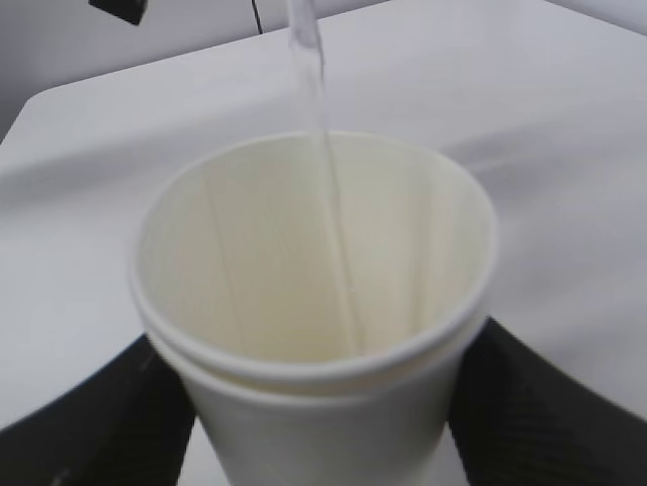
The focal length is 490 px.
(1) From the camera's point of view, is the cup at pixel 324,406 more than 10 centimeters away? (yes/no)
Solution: no
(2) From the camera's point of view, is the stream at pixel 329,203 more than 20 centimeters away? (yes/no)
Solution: no
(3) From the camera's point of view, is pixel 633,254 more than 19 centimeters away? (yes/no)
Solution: yes
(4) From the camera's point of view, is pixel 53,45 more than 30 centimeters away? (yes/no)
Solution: yes
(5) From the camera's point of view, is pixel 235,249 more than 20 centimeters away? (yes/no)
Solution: no
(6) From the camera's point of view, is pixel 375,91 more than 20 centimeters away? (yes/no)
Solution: yes
